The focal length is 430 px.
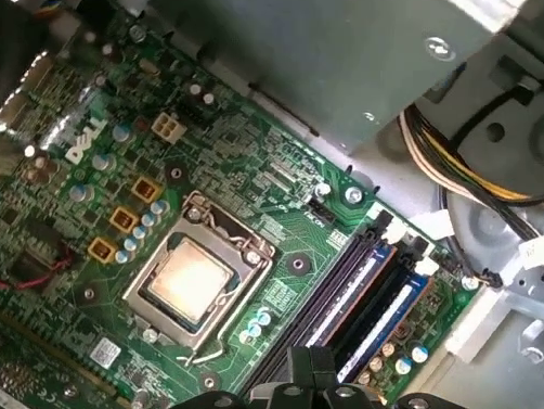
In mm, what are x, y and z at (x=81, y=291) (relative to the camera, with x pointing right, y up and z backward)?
(-96, -44, -213)

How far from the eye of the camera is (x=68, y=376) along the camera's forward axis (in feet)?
0.641

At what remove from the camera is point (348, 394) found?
11.5 cm

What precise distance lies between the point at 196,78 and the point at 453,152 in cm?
13.1

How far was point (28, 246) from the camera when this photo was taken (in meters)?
0.214

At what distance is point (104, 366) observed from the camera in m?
0.213

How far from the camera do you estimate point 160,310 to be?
0.208m

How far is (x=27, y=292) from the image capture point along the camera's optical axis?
213 millimetres

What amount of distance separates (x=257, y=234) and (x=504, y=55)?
0.156 m

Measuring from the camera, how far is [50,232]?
0.696 ft

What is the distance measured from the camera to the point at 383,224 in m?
0.194

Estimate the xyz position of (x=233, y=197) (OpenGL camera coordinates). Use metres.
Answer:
(-0.019, 0.003, -0.213)

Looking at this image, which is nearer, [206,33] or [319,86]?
[319,86]

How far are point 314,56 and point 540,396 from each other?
0.726 ft

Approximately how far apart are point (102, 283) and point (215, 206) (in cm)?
6.9

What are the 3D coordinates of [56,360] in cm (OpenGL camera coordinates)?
(-10.4, -7.5, -20.1)

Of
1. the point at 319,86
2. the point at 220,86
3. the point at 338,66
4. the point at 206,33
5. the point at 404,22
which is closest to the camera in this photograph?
the point at 404,22

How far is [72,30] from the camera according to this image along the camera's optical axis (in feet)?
0.613

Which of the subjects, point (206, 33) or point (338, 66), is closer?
point (338, 66)

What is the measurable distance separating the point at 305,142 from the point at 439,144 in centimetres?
6.5

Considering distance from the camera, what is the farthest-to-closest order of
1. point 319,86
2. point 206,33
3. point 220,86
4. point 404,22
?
point 220,86
point 206,33
point 319,86
point 404,22

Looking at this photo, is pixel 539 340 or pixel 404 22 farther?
pixel 539 340

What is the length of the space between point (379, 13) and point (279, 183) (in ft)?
0.427
